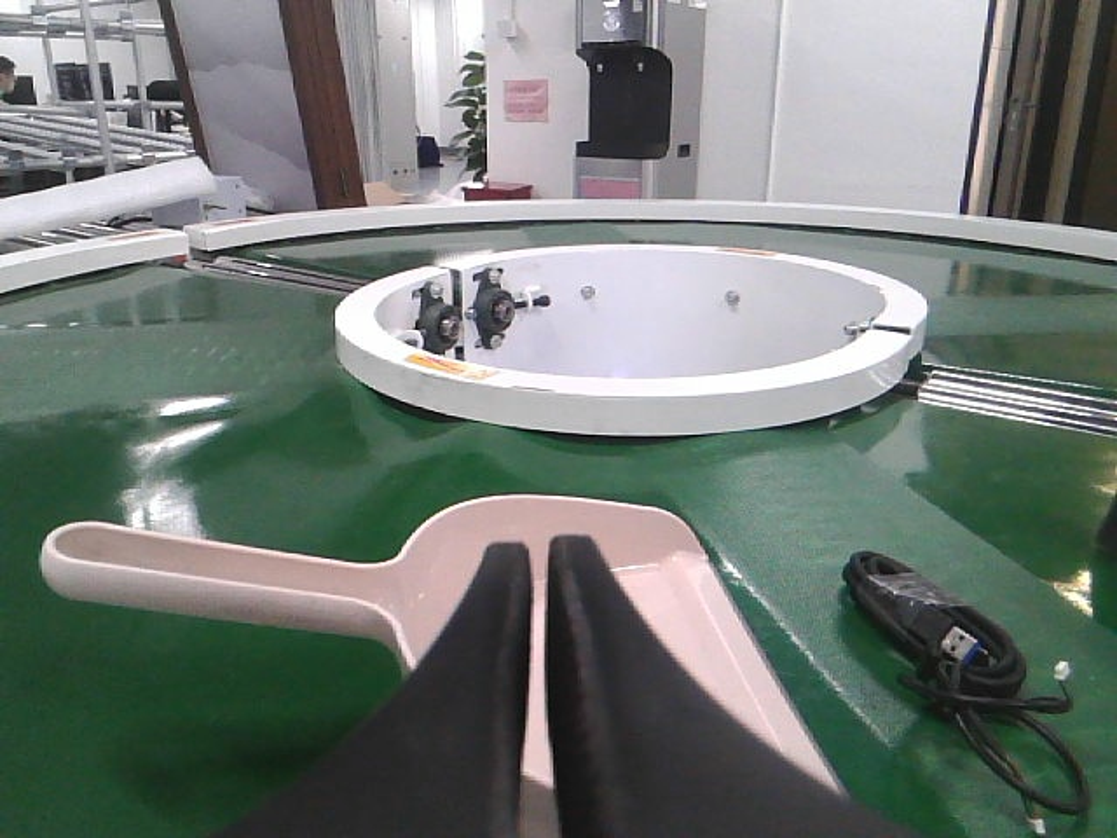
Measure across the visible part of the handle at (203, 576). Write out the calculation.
True span ≈ 12.2 cm
Endpoints: (43, 550), (389, 606)
Span in pixels = √((389 - 43)² + (606 - 550)²) = 351 px
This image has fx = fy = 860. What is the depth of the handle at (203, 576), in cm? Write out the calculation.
Distance from the camera = focal length × true span / span in pixels = 860 × 12.2 / 351 = 29.9 cm
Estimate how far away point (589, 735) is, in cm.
7.9
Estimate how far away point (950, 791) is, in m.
0.326
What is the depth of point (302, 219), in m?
1.517
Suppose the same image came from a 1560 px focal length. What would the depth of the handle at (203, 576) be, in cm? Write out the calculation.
Distance from the camera = focal length × true span / span in pixels = 1560 × 12.2 / 351 = 54.2 cm
